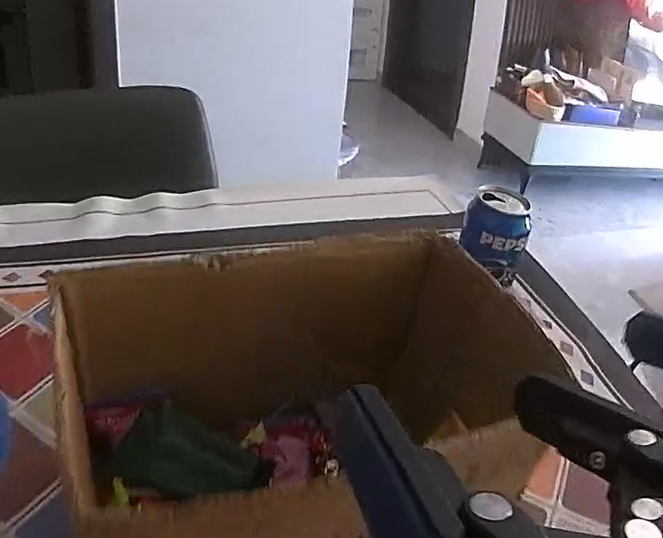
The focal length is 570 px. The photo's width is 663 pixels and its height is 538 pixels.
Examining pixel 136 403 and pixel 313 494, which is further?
pixel 136 403

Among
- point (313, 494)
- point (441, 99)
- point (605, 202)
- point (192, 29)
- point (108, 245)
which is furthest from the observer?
point (441, 99)

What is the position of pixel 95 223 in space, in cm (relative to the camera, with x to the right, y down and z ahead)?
(-25.4, -5.0, 57.9)

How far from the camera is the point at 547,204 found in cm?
247.8

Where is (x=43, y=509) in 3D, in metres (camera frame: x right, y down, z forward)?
(-0.171, 0.156, 0.302)

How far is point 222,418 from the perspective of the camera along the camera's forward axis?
14.41 inches

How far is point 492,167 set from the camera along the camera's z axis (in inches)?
105.28

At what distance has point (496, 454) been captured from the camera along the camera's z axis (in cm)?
23.9

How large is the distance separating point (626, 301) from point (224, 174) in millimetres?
1518

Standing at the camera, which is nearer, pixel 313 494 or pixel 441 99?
pixel 313 494

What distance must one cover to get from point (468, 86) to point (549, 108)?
641mm

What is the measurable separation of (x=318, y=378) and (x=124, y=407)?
130 millimetres

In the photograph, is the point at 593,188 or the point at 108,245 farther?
the point at 593,188

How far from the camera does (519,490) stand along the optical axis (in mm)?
286

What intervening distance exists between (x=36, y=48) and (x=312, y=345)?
4.526 ft

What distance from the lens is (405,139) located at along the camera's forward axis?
112.64 inches

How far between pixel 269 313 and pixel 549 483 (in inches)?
9.80

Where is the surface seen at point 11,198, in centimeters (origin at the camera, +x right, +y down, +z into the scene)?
(-37.3, -8.4, 59.3)

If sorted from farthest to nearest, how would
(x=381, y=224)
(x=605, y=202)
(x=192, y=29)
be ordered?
(x=605, y=202) > (x=192, y=29) > (x=381, y=224)

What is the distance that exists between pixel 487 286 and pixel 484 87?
2.54 metres

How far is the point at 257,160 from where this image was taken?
1.51 m

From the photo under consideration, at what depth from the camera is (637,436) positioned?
119mm

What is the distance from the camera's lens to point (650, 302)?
1.95m
